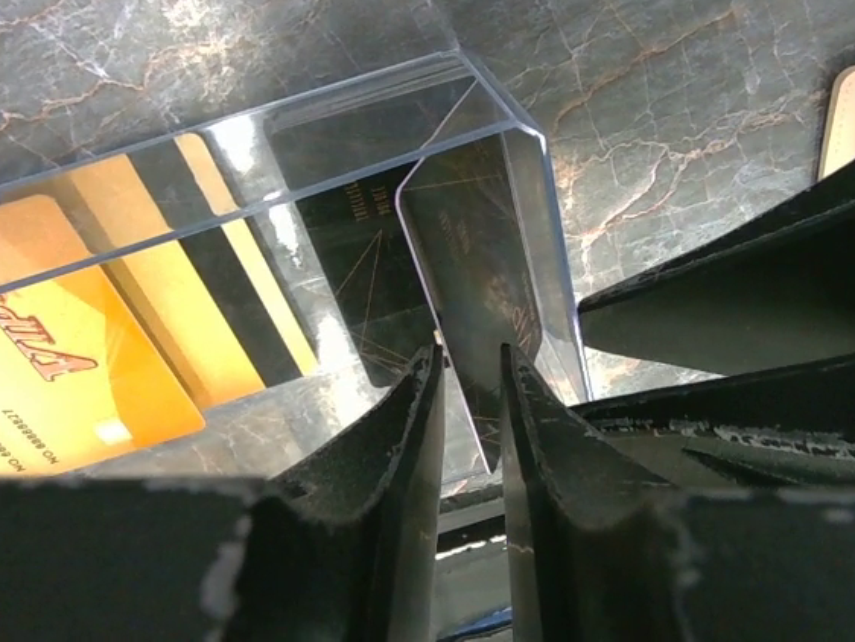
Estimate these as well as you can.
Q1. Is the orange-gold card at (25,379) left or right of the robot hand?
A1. Left.

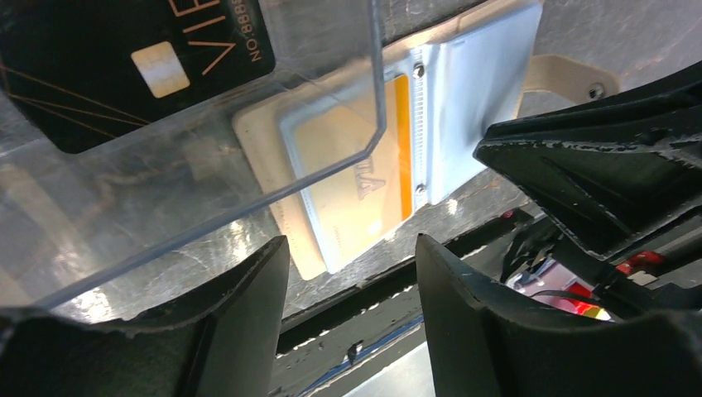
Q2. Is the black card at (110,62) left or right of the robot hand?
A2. Left.

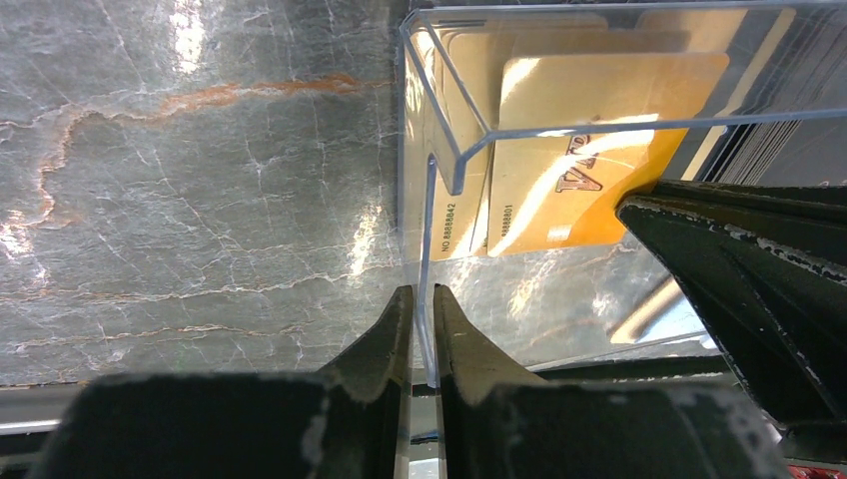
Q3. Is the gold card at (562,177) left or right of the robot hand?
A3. Right.

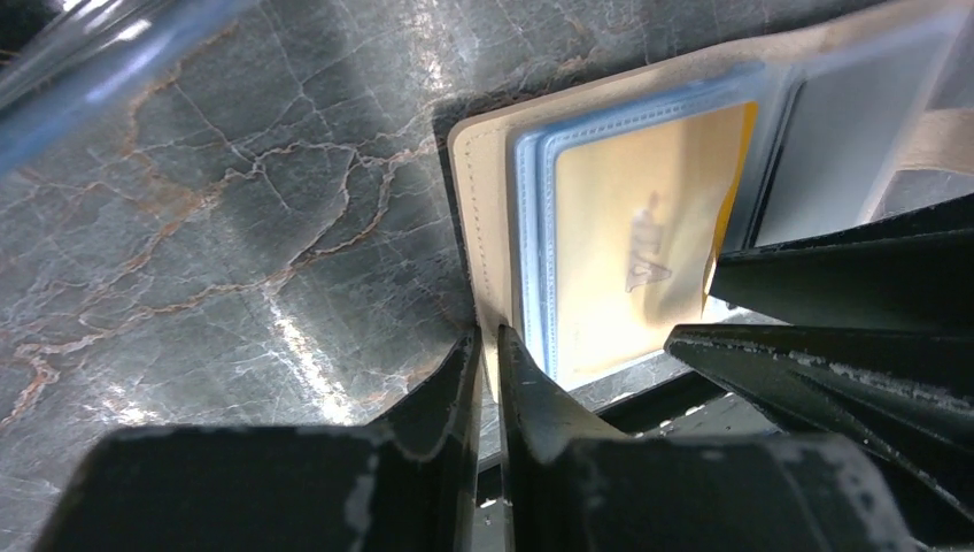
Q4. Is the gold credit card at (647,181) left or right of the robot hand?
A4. Right.

